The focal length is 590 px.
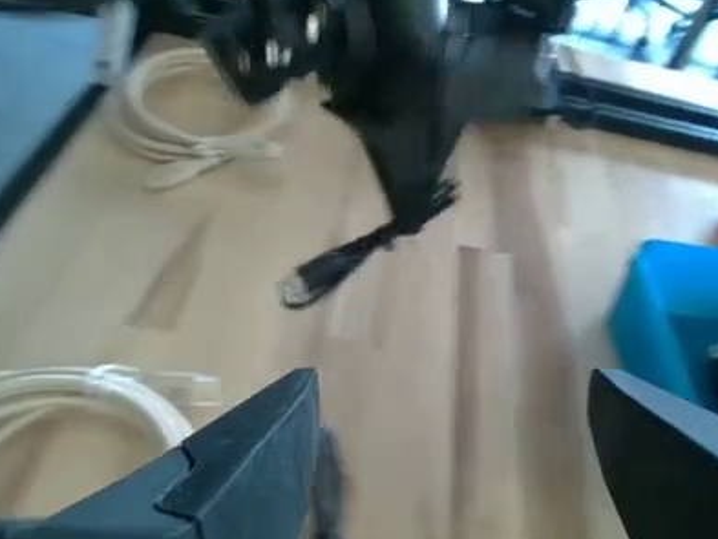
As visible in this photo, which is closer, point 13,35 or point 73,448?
point 73,448

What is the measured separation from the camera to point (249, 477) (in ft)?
0.231

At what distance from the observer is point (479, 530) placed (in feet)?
1.072

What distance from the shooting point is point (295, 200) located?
0.492 m

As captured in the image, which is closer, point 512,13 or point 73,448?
point 73,448

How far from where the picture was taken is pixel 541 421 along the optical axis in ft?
1.247

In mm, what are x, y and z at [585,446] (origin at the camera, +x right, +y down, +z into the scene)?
(148, 116, 371)

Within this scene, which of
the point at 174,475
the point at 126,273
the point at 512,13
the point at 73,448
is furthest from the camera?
the point at 512,13

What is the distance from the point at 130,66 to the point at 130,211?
20.1 cm

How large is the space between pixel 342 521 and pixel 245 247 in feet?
0.699

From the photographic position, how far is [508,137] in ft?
1.959

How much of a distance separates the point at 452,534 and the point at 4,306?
0.309 meters

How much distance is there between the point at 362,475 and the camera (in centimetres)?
34.1

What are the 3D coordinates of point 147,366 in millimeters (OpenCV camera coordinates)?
(-129, 60, 372)

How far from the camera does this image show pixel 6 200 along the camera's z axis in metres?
0.449

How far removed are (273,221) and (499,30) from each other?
0.298 m

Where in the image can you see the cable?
(360, 260)

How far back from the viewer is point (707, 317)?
0.462 m
